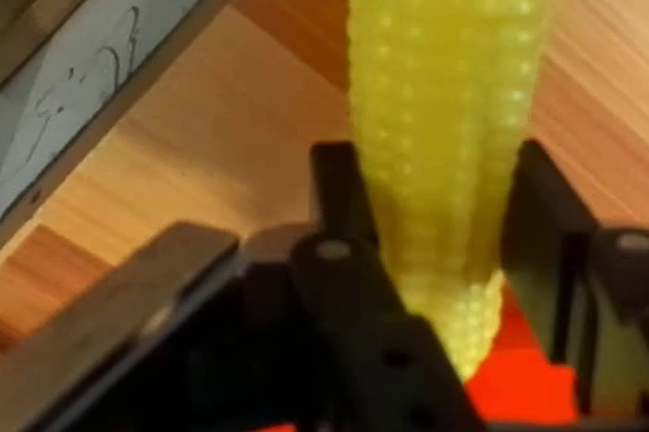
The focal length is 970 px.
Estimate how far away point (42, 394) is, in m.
0.095
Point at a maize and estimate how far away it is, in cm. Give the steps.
Pixel: (448, 61)
Edges: (351, 124), (518, 154)
Span in the image = √((518 - 351)² + (154 - 124)²) = 170 px
Real span ≈ 2.7 cm
Depth = focal length · real span / span in the image = 970 · 2.7 / 170 = 15.4 cm
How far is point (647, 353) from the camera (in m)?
0.100
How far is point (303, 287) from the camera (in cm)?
11.6
